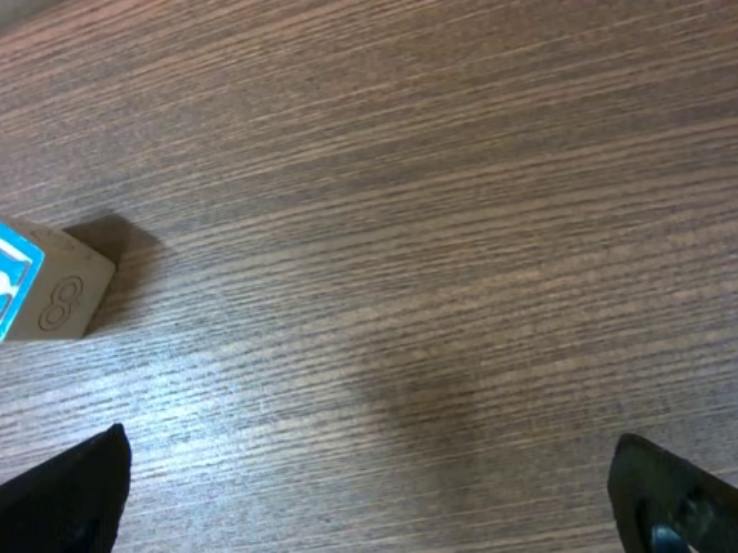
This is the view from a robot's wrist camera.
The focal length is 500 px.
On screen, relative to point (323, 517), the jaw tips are higher.
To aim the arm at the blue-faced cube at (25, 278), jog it 9.9 cm to the left and 1.1 cm up.
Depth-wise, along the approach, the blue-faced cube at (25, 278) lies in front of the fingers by 5.6 cm.
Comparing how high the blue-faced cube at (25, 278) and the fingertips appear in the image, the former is higher.
